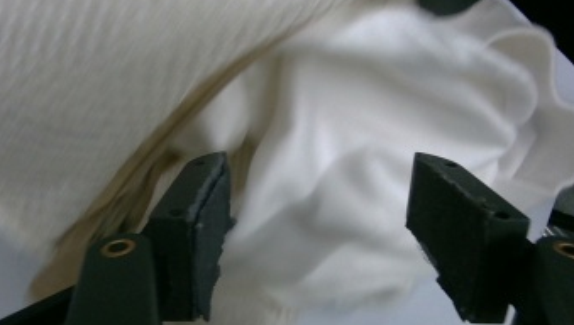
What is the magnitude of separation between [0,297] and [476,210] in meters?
0.15

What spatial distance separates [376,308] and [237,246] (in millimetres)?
77

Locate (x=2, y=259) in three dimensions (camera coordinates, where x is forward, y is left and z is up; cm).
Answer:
(12.6, 9.8, -3.4)

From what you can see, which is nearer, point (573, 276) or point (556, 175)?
point (573, 276)

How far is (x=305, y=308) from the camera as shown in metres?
0.15

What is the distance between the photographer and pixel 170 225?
0.235 feet

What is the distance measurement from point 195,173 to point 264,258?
0.198 ft

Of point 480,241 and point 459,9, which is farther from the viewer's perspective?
point 459,9

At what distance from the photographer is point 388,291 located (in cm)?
17.0

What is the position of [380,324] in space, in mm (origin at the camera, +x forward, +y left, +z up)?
(171, -43, -75)

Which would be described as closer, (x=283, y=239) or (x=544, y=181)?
(x=283, y=239)

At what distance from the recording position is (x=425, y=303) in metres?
0.19

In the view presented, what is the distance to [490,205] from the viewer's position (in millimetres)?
69

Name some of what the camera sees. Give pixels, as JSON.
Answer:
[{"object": "single white cloth", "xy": [369, 165]}]

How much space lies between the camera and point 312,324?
0.490 ft

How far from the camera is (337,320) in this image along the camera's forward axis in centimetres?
15.8

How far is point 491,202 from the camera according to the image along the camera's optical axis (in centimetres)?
7.1

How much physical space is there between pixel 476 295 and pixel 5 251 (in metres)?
0.15
